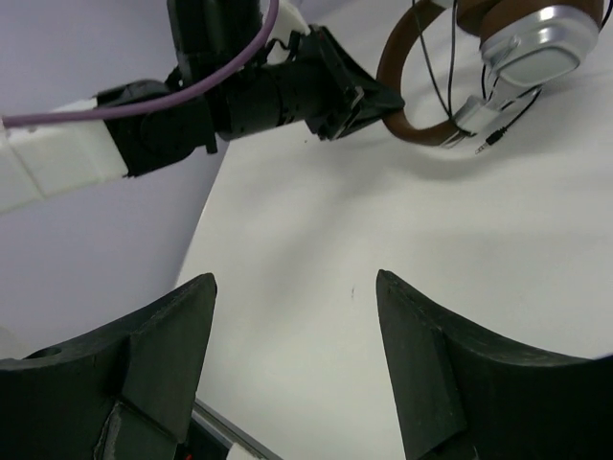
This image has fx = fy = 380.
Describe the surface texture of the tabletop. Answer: The tabletop looks smooth and plain, with only a few tiny dark marks.
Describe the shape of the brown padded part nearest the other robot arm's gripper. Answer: A rounded ring
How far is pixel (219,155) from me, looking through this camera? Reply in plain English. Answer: It's about 85.8 cm away.
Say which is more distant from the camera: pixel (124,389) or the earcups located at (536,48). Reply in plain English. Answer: I'd go with the earcups located at (536,48).
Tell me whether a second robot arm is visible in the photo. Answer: Yes, another robot arm reaches in from the left.
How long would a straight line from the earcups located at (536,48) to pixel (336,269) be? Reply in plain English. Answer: About 28.1 cm apart.
